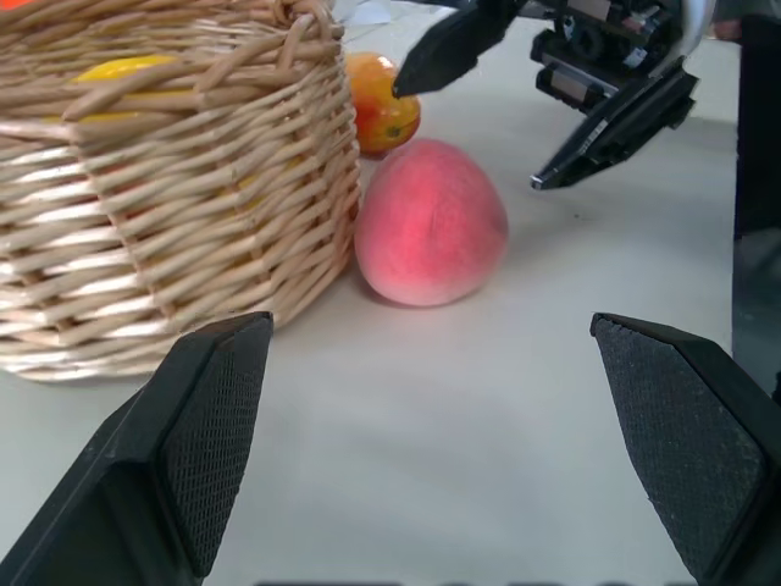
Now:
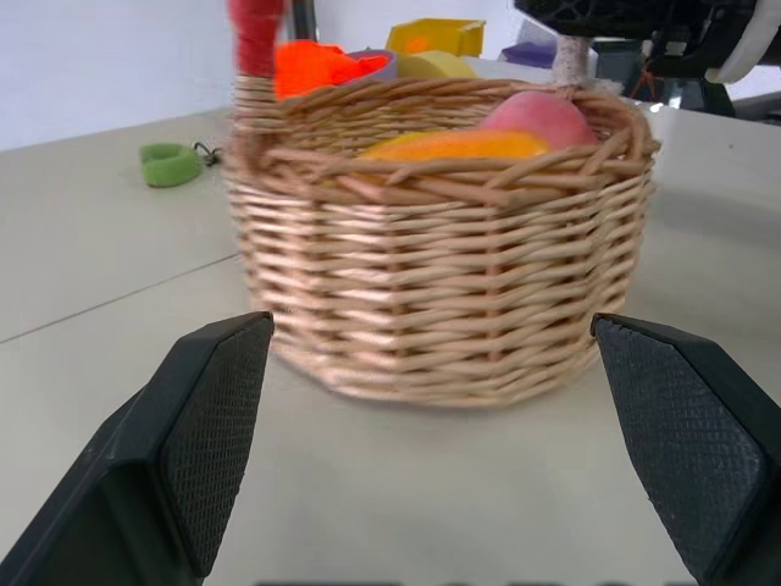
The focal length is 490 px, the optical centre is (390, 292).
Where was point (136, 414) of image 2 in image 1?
on the gripper
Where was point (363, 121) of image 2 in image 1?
[62, 51]
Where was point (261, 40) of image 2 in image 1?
out of view
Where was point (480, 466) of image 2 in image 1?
hidden
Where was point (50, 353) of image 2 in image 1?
out of view
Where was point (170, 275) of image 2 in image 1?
out of view
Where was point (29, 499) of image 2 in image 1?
out of view
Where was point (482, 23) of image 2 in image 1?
out of view
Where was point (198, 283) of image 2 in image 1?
out of view
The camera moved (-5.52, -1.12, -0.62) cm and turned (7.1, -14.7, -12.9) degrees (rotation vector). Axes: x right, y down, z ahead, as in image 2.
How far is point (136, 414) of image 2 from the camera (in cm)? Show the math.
Match in image 1: it moves with the camera, so can't triangulate
Estimated depth ≈ 6.3 cm
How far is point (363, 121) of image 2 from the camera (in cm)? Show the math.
Match in image 1: (62, 51)
Lens distortion: small
Corrected for the turn = (62, 51) rotated by (-7.1, 14.7, 12.9) degrees = (275, 100)
Parallax in x = 275 − 363 = -88 px
Pixels from centre = 275 − 390 = -115 px
Depth = (focal length × move right − pixels from centre × move ahead) ÷ parallax = (490 × (-5.52) − (-115) × (-0.62)) ÷ (-88) = (-2704.8 − 71.3) ÷ (-88) = -2776.1 ÷ (-88) = 31.5 cm
